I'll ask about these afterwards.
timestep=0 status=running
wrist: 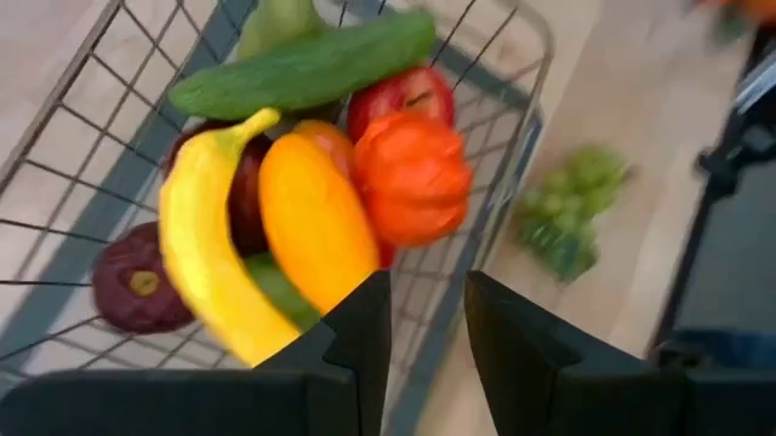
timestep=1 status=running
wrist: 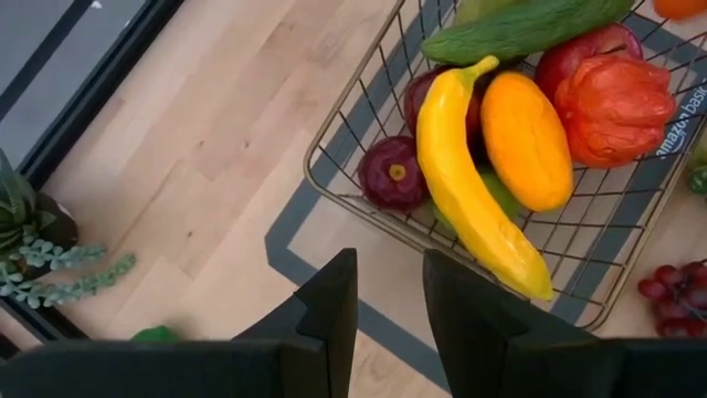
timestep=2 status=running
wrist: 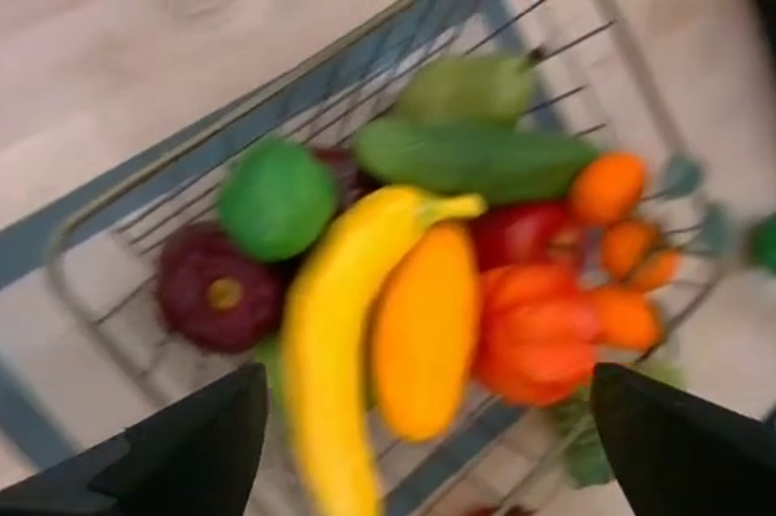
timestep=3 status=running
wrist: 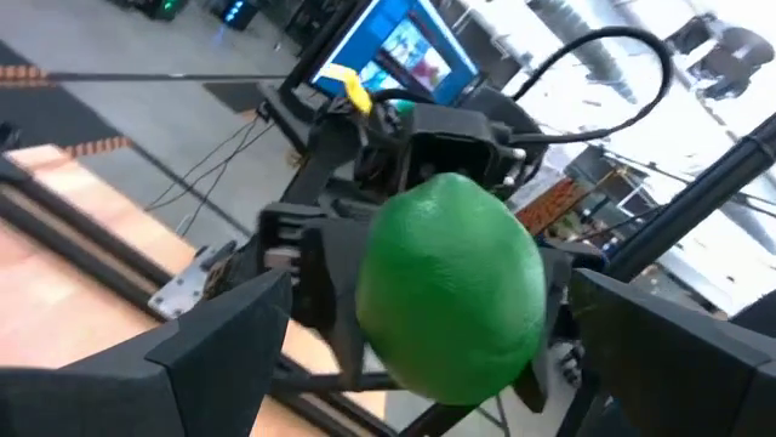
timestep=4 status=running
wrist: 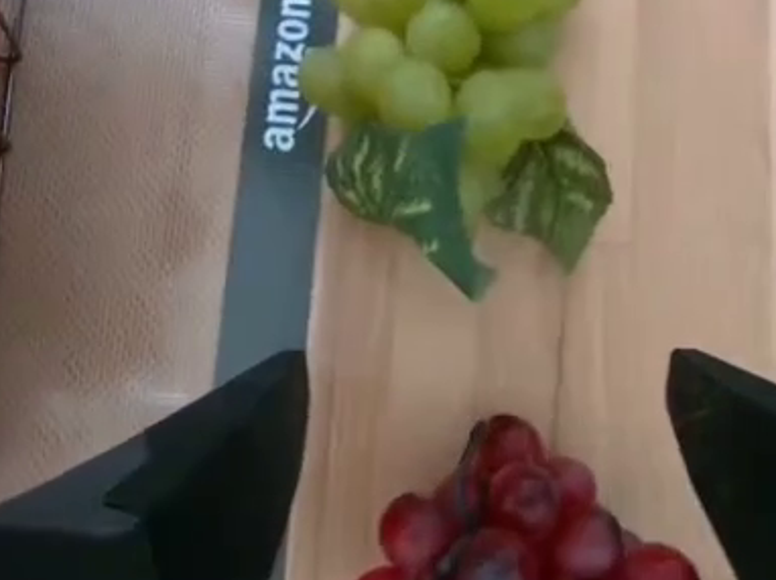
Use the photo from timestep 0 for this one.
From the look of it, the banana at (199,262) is 19.2 cm from the camera.
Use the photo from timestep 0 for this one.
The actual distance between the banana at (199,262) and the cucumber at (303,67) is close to 12.4 cm.
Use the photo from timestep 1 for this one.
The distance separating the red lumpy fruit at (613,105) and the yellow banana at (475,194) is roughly 10.4 cm.
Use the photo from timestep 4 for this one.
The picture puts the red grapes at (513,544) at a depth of 15.3 cm.
